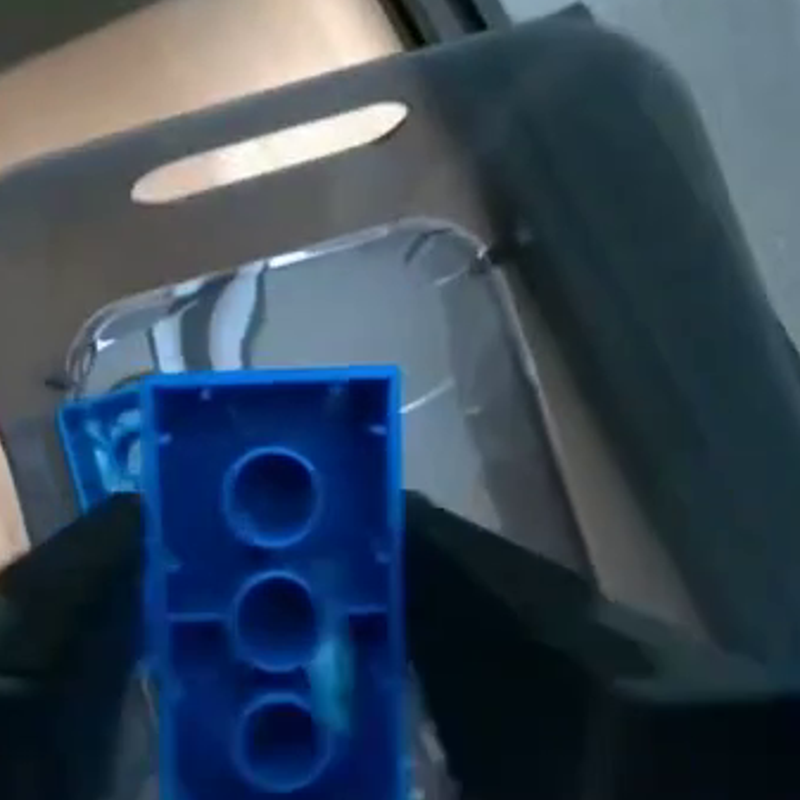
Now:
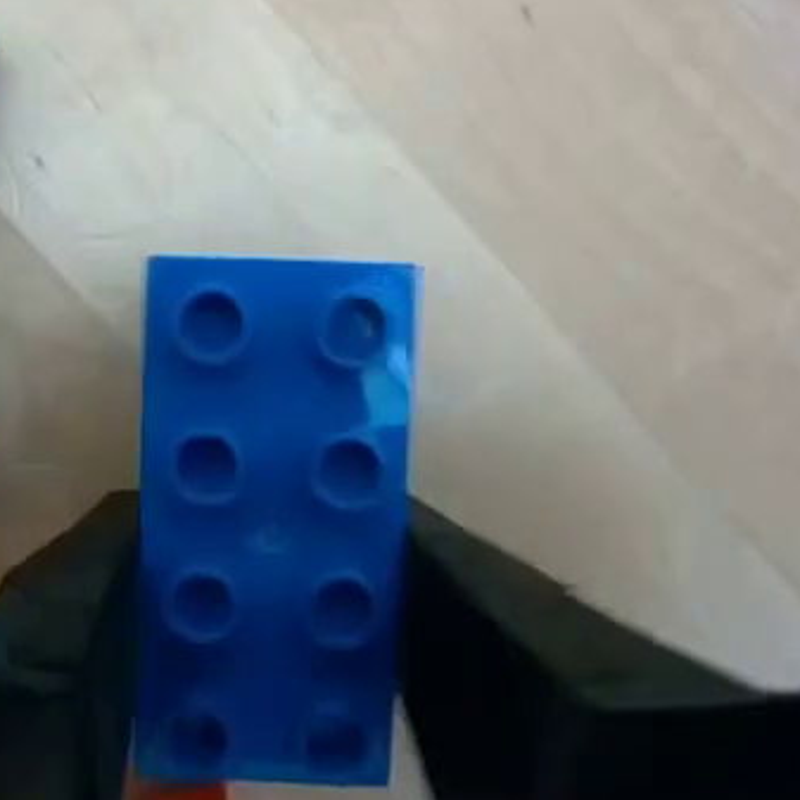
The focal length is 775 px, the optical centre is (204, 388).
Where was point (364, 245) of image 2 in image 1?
out of view
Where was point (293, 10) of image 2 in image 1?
out of view
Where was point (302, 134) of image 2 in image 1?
out of view
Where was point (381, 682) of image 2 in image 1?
moved
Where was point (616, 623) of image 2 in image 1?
on the gripper
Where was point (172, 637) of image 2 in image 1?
moved
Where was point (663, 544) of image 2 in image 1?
out of view
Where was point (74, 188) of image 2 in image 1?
out of view
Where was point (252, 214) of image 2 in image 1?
out of view
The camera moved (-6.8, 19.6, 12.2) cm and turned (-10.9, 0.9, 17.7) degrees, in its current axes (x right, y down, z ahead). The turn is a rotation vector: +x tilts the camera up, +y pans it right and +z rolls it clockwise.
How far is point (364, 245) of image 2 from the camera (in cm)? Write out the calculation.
In image 1: out of view, so can't triangulate
Depth by eye ≈ 10.6 cm
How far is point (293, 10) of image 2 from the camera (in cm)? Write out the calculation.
In image 1: out of view, so can't triangulate
Depth by eye ≈ 10.4 cm
